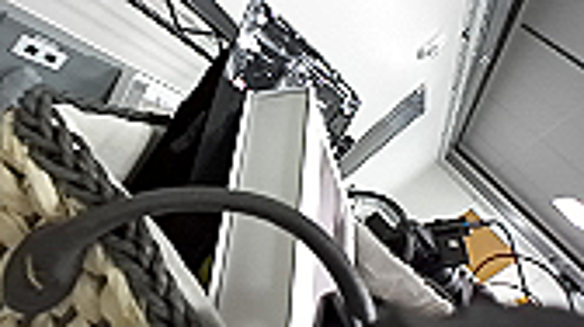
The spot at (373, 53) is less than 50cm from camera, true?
no

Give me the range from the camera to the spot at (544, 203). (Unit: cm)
284.4

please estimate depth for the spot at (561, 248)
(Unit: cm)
299.8

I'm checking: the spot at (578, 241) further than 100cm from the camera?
yes

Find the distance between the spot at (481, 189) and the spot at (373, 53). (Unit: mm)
2993

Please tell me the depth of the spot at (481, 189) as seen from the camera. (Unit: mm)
3397

